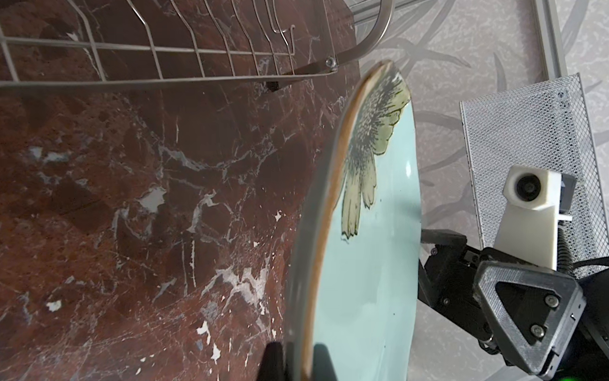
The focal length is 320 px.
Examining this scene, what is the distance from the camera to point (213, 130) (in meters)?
0.284

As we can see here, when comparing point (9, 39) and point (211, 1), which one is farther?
point (211, 1)

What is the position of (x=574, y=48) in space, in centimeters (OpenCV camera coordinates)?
(51.3, -25.2, 60.2)

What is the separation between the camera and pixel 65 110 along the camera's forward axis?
0.592 feet

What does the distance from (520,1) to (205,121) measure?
0.697 metres

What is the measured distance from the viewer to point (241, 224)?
0.306m

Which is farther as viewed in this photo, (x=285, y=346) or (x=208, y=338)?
(x=208, y=338)

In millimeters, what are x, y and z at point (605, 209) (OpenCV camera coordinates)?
(556, 33, 596)

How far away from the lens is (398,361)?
19.6 cm

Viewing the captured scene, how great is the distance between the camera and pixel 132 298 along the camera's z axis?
20.6cm

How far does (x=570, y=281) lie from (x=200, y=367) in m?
0.266

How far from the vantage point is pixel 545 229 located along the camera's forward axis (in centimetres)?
25.7

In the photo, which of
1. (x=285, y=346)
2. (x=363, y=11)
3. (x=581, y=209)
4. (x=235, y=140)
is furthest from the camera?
(x=363, y=11)

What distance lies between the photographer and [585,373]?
28.1cm

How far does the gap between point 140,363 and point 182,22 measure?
23.6cm

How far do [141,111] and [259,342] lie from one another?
216 millimetres

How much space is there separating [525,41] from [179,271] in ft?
2.434

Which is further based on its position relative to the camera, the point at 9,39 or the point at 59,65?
the point at 59,65

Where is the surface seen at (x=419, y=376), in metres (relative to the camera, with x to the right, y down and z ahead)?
(0.262, 0.394, 0.754)

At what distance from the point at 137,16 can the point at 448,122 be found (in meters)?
0.647

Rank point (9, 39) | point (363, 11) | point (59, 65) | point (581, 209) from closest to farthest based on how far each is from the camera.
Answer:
point (9, 39)
point (59, 65)
point (581, 209)
point (363, 11)

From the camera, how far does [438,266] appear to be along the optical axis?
28.5cm

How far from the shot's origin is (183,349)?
236mm
